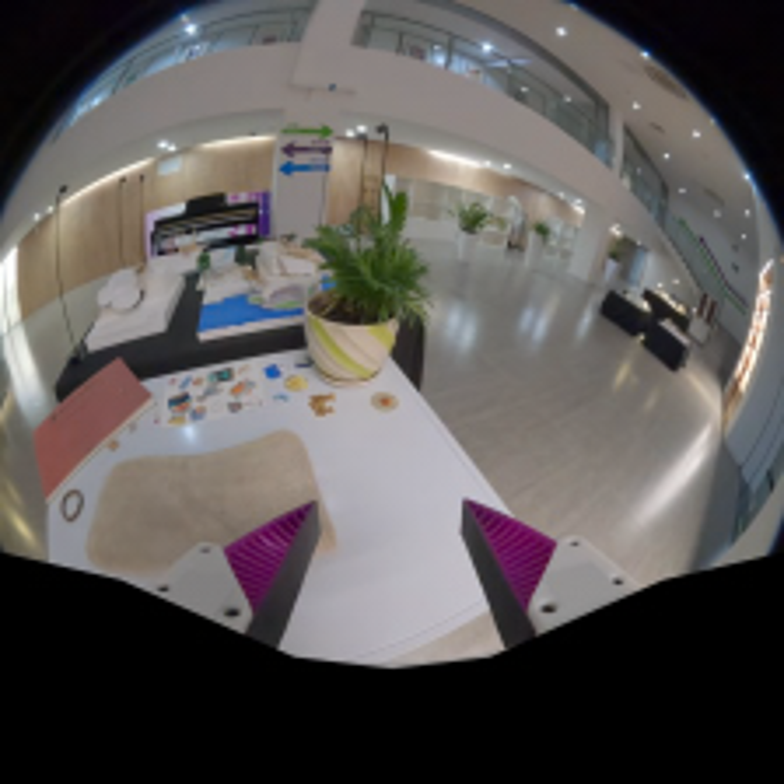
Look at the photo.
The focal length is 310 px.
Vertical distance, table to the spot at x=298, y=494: 2.1 cm
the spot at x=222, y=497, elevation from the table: 1.8 cm
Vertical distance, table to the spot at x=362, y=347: 10.6 cm
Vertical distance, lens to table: 36.9 cm
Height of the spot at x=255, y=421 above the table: 0.0 cm
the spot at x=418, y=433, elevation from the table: 0.0 cm
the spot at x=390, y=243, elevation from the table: 27.0 cm
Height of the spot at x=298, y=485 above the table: 2.2 cm
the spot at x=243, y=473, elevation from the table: 1.8 cm
